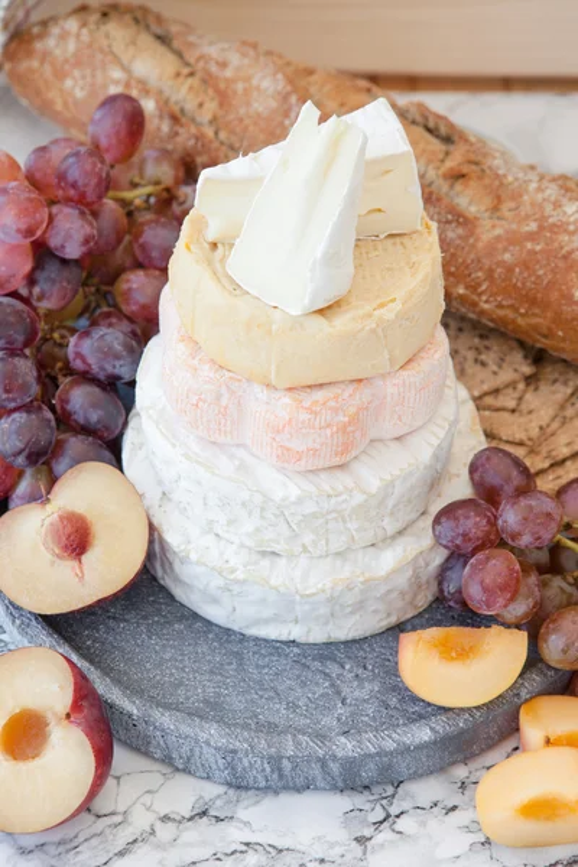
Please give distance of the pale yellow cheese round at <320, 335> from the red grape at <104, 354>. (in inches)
I'd say 4.2 in.
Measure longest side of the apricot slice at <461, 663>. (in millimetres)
close to 41 mm
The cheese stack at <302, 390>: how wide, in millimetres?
Something like 111 mm.
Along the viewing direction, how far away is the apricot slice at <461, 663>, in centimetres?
I'd say 59.0 cm.
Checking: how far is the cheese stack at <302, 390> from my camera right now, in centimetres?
Looks like 58.1 cm.
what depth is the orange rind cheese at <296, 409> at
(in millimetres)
That's 578 mm.
